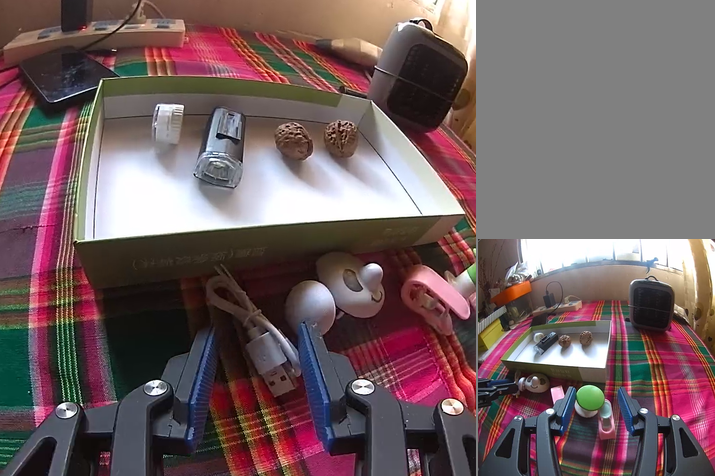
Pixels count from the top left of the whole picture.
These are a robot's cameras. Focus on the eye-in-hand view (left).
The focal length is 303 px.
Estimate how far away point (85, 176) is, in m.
0.12
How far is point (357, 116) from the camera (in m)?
0.27
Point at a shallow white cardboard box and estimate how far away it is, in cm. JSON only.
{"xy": [397, 135], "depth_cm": 23.3}
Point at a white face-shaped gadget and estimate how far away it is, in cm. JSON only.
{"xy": [348, 285], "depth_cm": 13.4}
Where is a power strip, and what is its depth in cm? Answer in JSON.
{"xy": [96, 33], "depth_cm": 26.0}
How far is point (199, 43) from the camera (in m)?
0.34
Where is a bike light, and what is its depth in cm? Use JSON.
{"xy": [220, 147], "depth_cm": 16.8}
